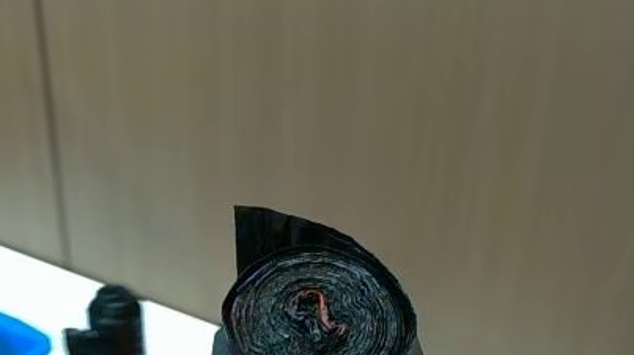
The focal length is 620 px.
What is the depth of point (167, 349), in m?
0.602
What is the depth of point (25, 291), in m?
0.677
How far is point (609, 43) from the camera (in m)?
0.395
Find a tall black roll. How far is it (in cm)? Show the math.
Position in the image: (320, 318)
Endpoints: (230, 340), (411, 340)
Span in pixels = 411 - 230 = 181 px
Physical span ≈ 3.7 cm
Depth = focal length * physical span / span in pixels = 620 * 3.7 / 181 = 12.7 cm
